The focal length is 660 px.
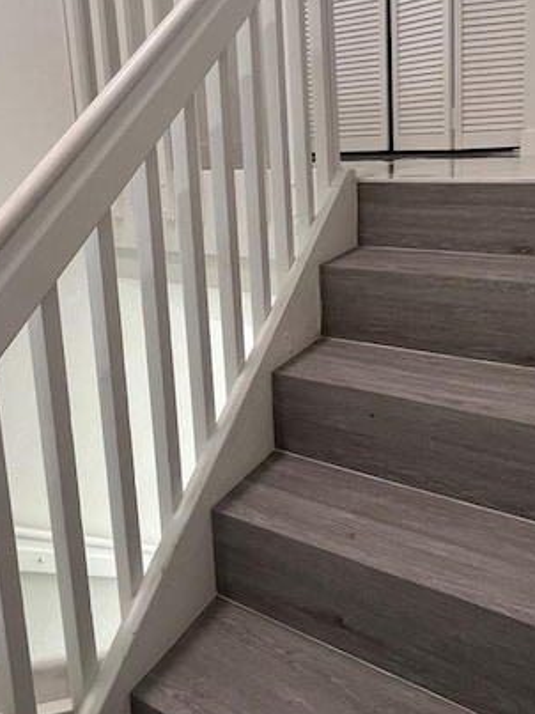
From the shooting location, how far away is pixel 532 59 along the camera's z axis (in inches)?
103

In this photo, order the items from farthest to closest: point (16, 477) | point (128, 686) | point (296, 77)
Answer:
point (16, 477), point (296, 77), point (128, 686)

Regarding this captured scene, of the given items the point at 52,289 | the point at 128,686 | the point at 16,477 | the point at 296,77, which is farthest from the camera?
the point at 16,477

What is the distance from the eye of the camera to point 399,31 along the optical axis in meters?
3.08

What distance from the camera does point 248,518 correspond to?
122 cm

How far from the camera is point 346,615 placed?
114cm

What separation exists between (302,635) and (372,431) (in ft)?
1.19

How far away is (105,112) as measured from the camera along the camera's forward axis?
0.92 metres

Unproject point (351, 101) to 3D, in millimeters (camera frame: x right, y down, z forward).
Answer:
(448, -1367, 3346)

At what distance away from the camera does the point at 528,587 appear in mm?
1026

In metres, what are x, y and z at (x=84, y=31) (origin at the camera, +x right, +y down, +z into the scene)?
(-0.70, -1.24, 2.30)

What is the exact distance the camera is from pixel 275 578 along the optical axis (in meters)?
1.21

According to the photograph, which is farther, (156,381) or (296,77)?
(296,77)

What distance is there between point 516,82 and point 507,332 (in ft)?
6.78

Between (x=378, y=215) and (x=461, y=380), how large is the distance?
0.53 m

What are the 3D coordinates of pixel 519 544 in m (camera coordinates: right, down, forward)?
(0.39, 0.28, 1.12)

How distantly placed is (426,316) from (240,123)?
1.87ft

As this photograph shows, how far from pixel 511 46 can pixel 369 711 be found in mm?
2788

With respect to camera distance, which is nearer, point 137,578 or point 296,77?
point 137,578

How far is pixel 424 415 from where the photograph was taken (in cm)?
123

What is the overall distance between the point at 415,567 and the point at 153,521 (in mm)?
1325

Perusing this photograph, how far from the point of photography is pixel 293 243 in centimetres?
149

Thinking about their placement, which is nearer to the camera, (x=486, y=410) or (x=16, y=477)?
(x=486, y=410)
